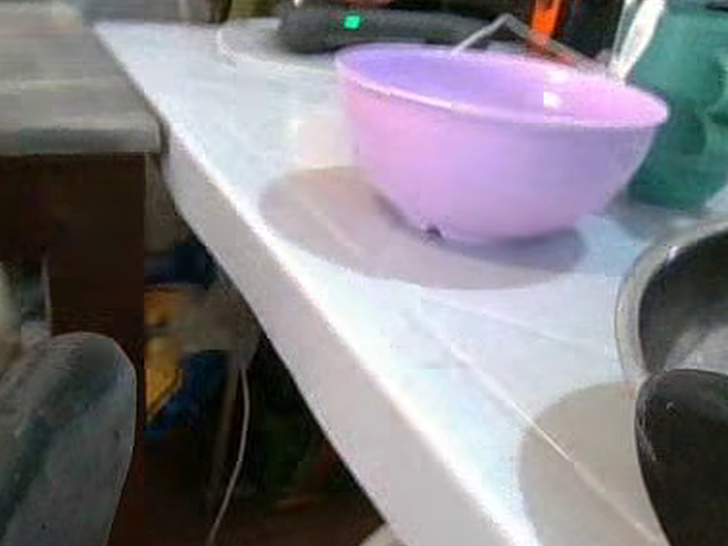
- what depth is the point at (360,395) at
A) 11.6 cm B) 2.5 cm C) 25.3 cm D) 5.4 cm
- C
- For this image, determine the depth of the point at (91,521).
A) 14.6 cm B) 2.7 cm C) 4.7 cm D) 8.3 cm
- D
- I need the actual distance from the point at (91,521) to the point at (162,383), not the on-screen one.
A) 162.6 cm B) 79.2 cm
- B
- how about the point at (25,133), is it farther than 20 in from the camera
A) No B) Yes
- A
